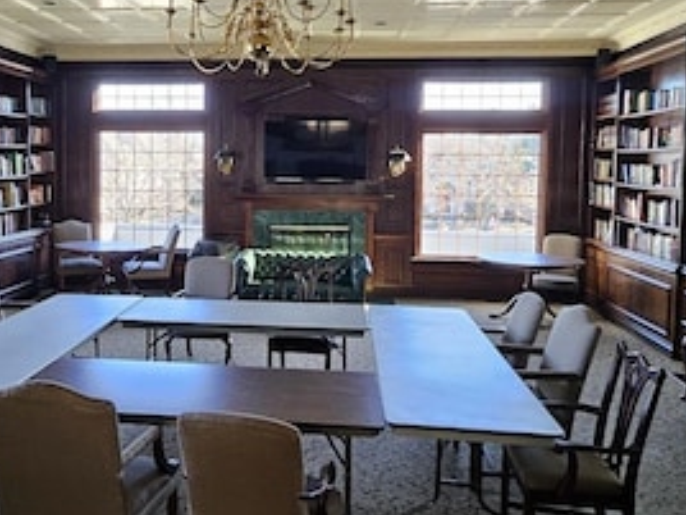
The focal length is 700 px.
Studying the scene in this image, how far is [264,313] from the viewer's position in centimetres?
438

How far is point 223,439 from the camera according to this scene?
7.44 feet

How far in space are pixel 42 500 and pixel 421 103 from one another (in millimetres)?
7316

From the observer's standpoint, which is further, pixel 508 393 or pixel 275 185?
pixel 275 185

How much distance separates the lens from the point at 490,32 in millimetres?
8078

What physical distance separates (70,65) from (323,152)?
3512mm

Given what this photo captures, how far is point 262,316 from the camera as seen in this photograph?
429 centimetres

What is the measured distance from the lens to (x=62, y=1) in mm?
6167

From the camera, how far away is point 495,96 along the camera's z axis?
8969 millimetres

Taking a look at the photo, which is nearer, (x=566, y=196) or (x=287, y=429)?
(x=287, y=429)

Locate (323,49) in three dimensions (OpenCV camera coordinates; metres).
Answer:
(-0.29, -2.59, 8.51)

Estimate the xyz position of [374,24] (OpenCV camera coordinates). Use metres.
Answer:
(0.30, -2.54, 7.48)

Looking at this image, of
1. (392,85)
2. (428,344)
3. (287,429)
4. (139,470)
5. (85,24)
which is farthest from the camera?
(392,85)

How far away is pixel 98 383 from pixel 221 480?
976mm

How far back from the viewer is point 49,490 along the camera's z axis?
2424mm

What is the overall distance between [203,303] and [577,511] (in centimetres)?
254

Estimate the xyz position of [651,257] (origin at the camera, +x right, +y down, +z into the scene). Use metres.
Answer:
(2.98, -0.04, 7.33)

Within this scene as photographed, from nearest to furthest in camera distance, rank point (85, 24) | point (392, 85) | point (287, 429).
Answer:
point (287, 429) → point (85, 24) → point (392, 85)

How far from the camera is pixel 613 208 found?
8338 millimetres

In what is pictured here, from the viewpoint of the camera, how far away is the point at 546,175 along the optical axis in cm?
898

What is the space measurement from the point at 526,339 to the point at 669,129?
13.6ft

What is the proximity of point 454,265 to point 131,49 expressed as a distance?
494 cm
